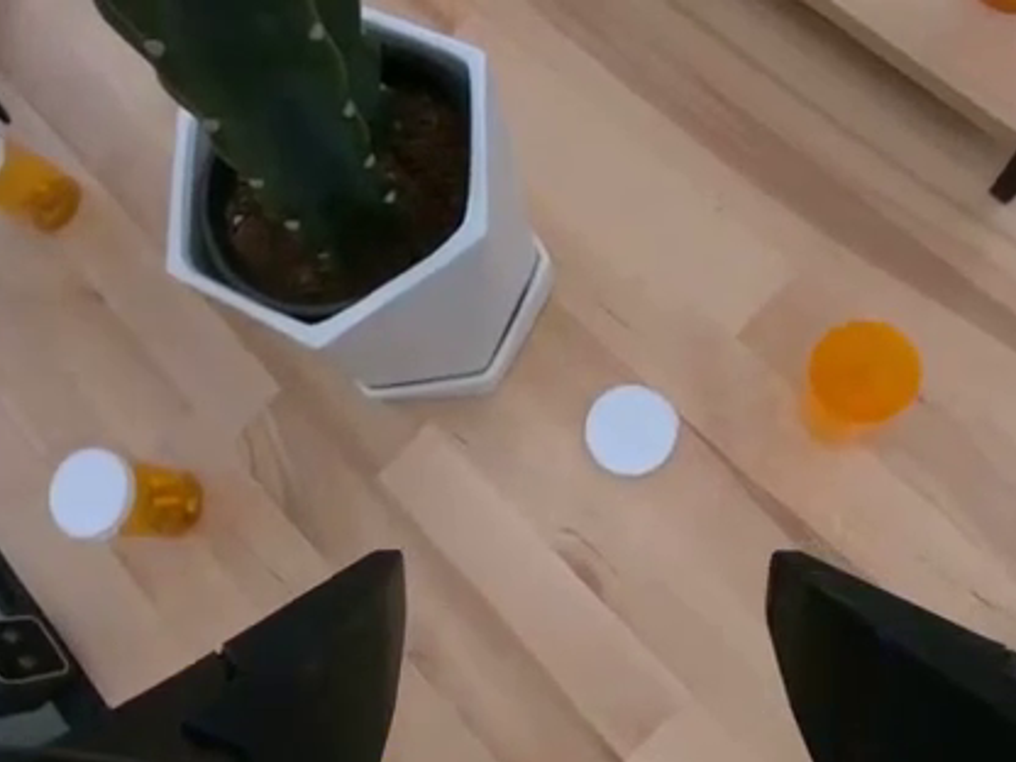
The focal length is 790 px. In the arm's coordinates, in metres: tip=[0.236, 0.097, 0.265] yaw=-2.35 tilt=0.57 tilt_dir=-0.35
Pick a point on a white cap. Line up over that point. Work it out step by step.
White cap: pixel (96, 479)
Where the gripper would land: (696, 573)
Error right in the image ≈ -0.284 m
Error up in the image ≈ 0.046 m
Image right, in the arm's axes = (cos(yaw), sin(yaw)) = (cos(-2.35), sin(-2.35)) = (-0.703, -0.711)
Image up, in the arm's axes = (-sin(yaw), cos(yaw)) = (0.711, -0.703)
Move = error right × image right + error up × image up = -0.284 × (-0.703, -0.711) + 0.046 × (0.711, -0.703) = (0.232, 0.170) m
Goal = tip + move = (0.236, 0.097) + (0.232, 0.170) = (0.468, 0.267) m
Length of the move = √(0.232² + 0.170²) = 0.288 m
Already lined up (within 0.02 m)? 0.288 ≥ 0.02, so no
